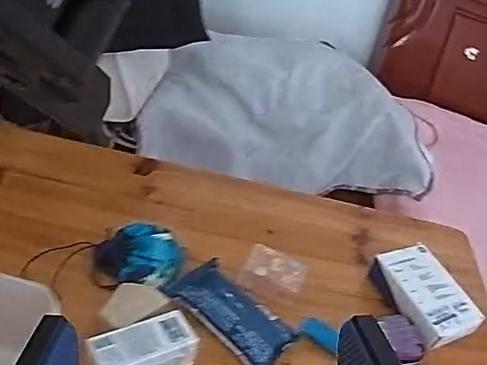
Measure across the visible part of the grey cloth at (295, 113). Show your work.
Actual span ≈ 46.7 cm
Opposite edges: (160, 82), (419, 142)
Span in pixels = sqrt((419 - 160)^2 + (142 - 82)^2) = 266 px
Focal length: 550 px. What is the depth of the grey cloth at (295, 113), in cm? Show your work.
Distance from the camera = focal length * actual span / span in pixels = 550 * 46.7 / 266 = 96.6 cm
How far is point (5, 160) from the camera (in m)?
0.591
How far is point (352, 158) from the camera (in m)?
0.906
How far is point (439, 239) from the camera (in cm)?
61.6
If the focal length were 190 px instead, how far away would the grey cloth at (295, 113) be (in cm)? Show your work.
Distance from the camera = focal length * actual span / span in pixels = 190 * 46.7 / 266 = 33.4 cm
